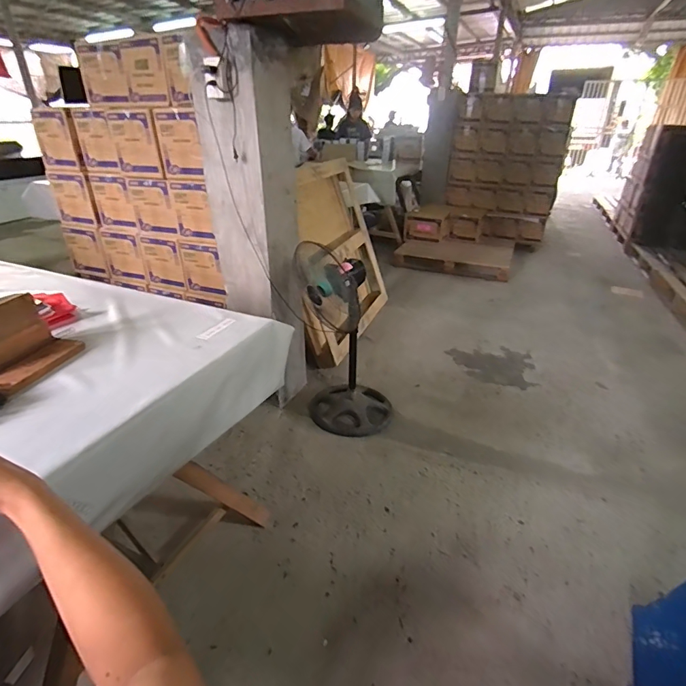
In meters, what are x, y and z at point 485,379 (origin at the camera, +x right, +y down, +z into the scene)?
(0.778, 0.199, 2.262)

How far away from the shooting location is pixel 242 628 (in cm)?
117.9

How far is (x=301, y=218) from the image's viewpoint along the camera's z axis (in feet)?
7.918

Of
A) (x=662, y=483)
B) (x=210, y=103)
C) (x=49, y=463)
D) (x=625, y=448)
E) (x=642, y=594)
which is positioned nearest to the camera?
(x=49, y=463)

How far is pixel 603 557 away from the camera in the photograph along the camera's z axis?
4.427 feet

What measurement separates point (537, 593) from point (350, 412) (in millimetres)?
957

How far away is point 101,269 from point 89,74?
0.962 meters

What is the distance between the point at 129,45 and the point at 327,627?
2.436 meters

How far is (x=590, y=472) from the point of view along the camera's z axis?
1671mm

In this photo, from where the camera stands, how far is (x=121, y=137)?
186.0 cm

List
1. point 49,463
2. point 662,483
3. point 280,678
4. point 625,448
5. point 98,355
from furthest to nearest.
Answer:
point 625,448
point 662,483
point 280,678
point 98,355
point 49,463

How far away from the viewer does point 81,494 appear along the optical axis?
0.659m

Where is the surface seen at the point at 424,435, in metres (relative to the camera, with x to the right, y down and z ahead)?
(0.369, 0.421, 1.879)

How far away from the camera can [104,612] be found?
1.121 ft

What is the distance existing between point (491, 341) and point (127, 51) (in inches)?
94.31

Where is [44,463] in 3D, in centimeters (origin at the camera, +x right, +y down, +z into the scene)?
(-46.0, 18.6, 63.9)

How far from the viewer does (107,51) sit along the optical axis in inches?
77.92

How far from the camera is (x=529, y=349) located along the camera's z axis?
250.0 cm

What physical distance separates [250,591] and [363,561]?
0.360 m

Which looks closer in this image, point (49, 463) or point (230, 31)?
point (49, 463)

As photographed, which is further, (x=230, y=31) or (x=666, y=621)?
(x=230, y=31)

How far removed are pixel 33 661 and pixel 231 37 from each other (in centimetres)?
188.4

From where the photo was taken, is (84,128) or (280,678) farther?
(84,128)
